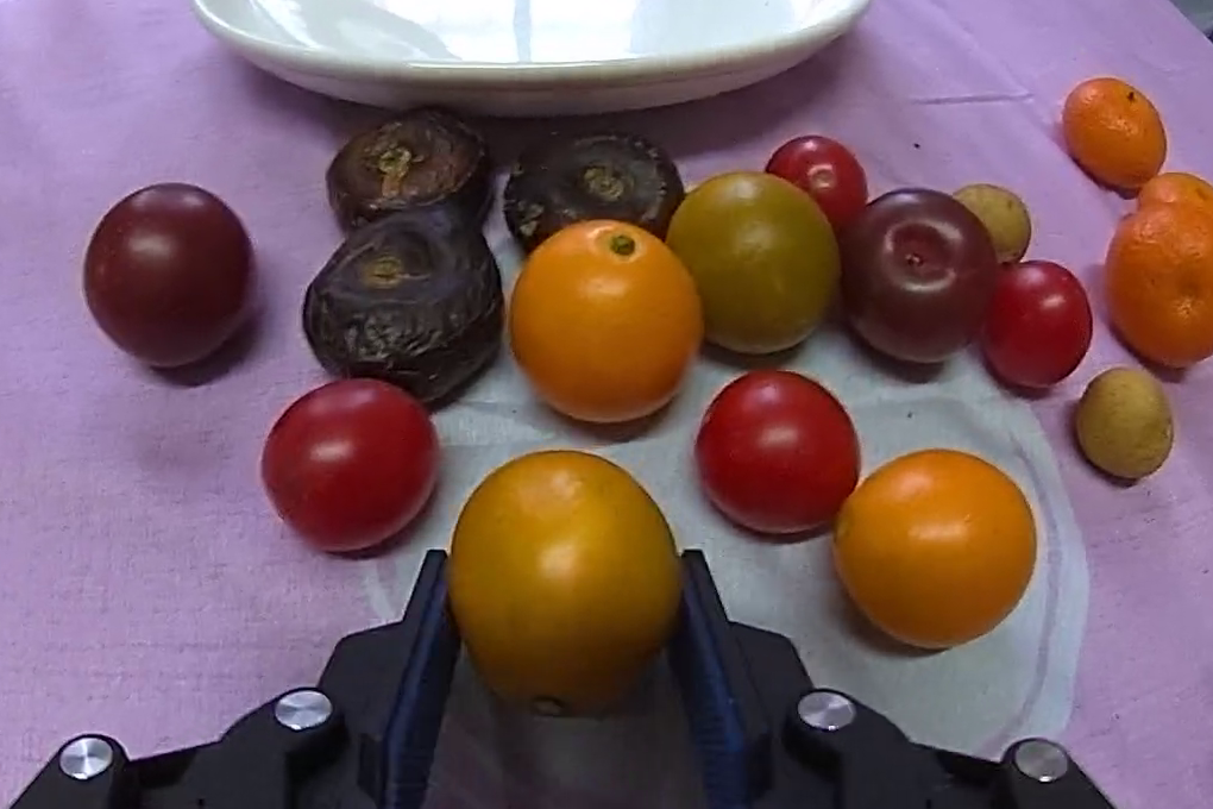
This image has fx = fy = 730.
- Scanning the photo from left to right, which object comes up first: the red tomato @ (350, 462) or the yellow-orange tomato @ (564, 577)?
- the red tomato
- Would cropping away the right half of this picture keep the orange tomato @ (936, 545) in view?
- no
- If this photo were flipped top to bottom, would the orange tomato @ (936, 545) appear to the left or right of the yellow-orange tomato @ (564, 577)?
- right
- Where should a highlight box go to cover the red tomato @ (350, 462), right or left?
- left
